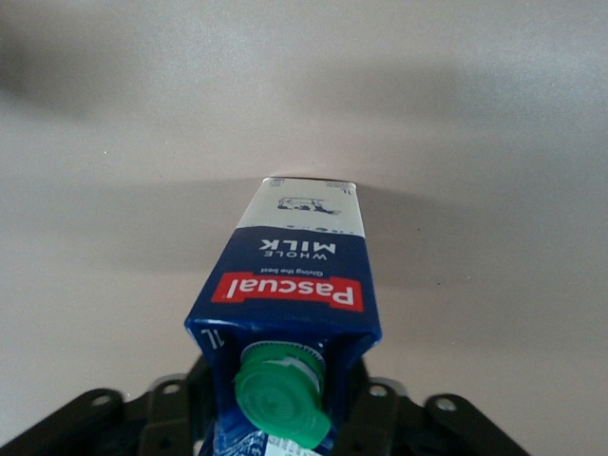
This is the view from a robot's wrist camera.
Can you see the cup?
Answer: No.
What's the spatial distance between the spot at (392,316) and the milk at pixel (299,276)?
Answer: Around 22.4 centimeters.
Measure how far the spot at (309,189) and the spot at (218,377) are from each other.
Answer: Around 15.4 centimeters.
Distance from camera: which is greater, the spot at (138,355) or the spot at (250,369)?
Answer: The spot at (138,355).
